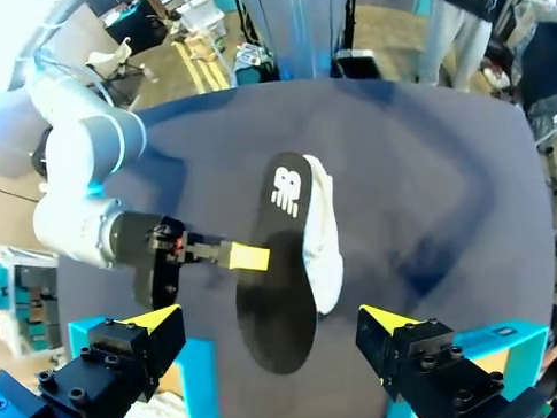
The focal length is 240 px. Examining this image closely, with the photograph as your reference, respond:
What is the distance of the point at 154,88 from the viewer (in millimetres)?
1708

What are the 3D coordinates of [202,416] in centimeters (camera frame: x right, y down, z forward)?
(-15.6, 43.3, 35.2)

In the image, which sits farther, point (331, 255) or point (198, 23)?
point (198, 23)

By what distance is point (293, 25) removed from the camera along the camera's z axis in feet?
2.091

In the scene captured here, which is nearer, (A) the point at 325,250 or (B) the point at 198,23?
(A) the point at 325,250

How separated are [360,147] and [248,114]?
28.2 centimetres

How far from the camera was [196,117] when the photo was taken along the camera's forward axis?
23.59 inches

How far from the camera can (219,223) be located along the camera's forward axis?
52.4 cm

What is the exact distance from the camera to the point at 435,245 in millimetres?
440

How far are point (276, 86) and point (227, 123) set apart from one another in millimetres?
161

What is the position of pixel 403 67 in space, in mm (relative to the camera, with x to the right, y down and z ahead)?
(935, -1061, 1409)

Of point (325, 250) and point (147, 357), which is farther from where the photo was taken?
point (325, 250)

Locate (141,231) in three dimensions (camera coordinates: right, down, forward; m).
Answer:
(-0.148, 0.023, 0.233)

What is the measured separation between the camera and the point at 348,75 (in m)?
1.085

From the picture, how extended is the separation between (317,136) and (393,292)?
0.377 meters

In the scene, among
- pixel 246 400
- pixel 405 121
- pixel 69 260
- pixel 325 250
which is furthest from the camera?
pixel 69 260

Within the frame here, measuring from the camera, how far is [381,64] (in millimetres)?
1435

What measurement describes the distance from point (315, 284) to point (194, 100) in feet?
1.886

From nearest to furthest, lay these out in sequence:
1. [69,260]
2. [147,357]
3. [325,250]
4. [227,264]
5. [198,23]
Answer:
[147,357]
[227,264]
[325,250]
[69,260]
[198,23]

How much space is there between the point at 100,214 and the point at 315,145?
0.442 metres

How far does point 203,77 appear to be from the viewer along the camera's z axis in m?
1.636

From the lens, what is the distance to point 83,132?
22.7 centimetres
